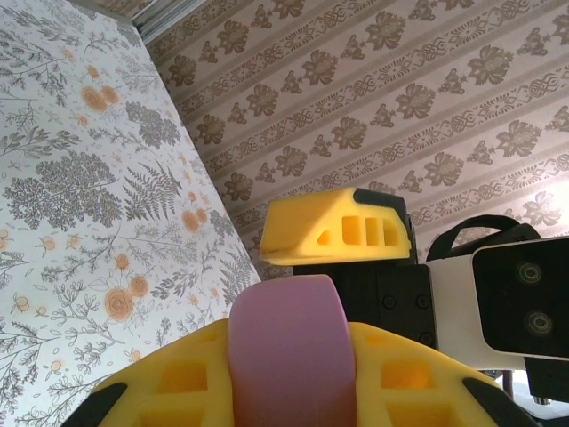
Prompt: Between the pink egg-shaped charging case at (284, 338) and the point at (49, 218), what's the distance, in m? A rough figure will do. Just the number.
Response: 0.41

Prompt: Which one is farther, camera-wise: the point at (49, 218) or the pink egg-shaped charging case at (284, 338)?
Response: point at (49, 218)

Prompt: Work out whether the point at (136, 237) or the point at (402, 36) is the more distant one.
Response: point at (402, 36)

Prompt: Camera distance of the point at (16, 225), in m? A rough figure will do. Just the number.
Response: 0.35

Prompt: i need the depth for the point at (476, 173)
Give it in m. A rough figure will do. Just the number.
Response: 0.65

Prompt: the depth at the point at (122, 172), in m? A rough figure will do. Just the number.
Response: 0.51

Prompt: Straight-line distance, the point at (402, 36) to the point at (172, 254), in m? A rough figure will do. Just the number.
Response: 0.56

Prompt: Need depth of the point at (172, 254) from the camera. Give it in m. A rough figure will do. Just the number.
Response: 0.53

